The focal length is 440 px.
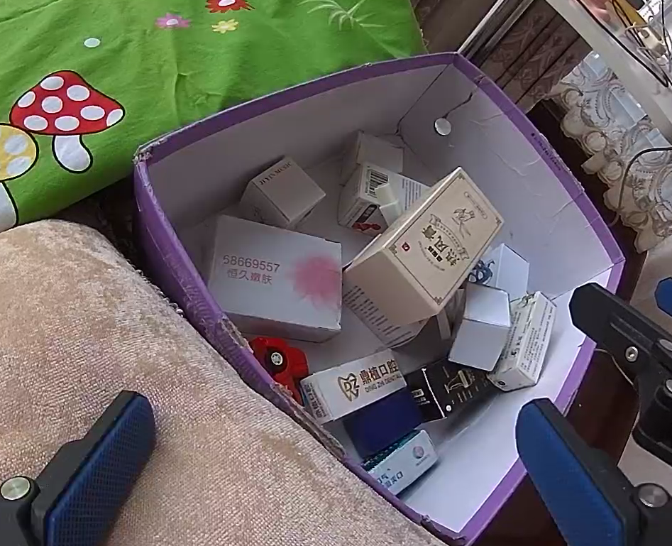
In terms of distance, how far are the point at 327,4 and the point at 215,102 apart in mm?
147

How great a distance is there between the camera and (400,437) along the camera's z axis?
0.276 metres

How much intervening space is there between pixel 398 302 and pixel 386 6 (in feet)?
0.831

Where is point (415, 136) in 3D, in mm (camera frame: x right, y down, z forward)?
(80, -137, 420)

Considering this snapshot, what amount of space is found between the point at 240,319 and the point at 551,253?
0.952 feet

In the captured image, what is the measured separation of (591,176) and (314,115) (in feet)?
5.083

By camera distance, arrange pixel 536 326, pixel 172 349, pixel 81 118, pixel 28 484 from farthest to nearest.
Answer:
pixel 536 326
pixel 81 118
pixel 172 349
pixel 28 484

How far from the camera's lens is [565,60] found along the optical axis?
1.177 metres

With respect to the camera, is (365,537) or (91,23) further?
(91,23)

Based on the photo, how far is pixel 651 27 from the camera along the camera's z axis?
23.85 inches

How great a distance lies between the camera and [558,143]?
58.99 inches

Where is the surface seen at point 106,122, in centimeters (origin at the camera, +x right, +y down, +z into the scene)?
(-11.5, -7.6, 18.9)

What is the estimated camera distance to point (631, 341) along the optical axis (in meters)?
0.124

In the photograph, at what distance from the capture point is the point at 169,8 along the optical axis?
24.2cm

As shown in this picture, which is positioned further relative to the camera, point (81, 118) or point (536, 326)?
point (536, 326)

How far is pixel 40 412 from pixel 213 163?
18.4 centimetres

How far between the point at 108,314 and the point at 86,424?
0.045 m

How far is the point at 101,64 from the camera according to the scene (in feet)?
0.662

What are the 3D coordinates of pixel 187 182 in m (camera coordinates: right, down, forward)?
(-0.084, -0.051, 0.235)

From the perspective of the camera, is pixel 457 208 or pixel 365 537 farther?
pixel 457 208

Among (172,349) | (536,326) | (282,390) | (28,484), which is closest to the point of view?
(28,484)

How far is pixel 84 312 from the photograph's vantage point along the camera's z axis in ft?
0.384

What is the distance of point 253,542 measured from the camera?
0.271ft
